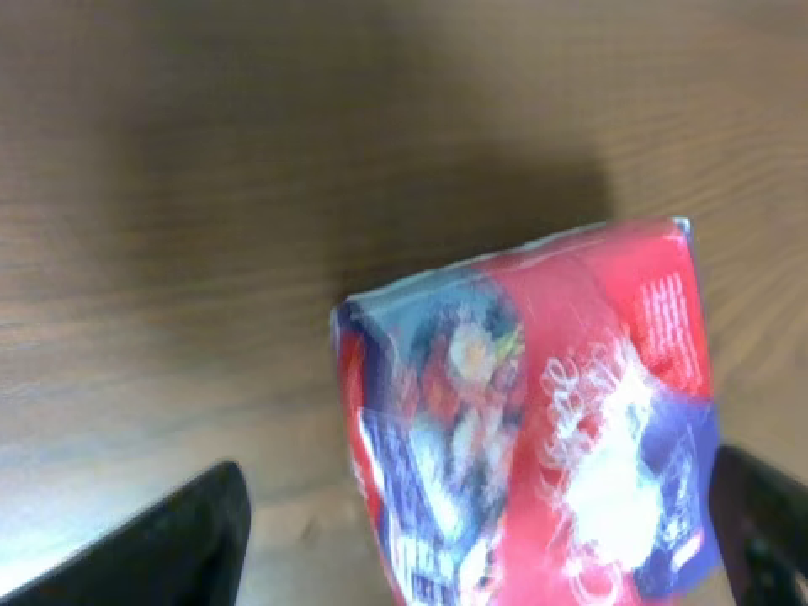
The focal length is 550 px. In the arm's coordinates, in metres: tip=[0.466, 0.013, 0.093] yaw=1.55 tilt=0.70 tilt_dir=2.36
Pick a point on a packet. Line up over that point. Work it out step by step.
Packet: at (522, 359)
Going straight down, the gripper lands at: (320, 422)
Offset right in the image: about 0.044 m
Offset up in the image: about 0.022 m
Image right, in the arm's axes = (cos(yaw), sin(yaw)) = (cos(1.55), sin(1.55)) = (0.021, 1.000)
Image up, in the arm's axes = (-sin(yaw), cos(yaw)) = (-1.000, 0.021)
Move = offset right * image right + offset up * image up = 0.044 * (0.021, 1.000) + 0.022 * (-1.000, 0.021) = (-0.021, 0.044) m
New position = tip + move = (0.466, 0.013) + (-0.021, 0.044) = (0.445, 0.057) m
Distance to move = sqrt((-0.021)^2 + 0.044^2) = 0.049 m
Lined up before the move (within 0.02 m)? 0.049 >= 0.02, so no
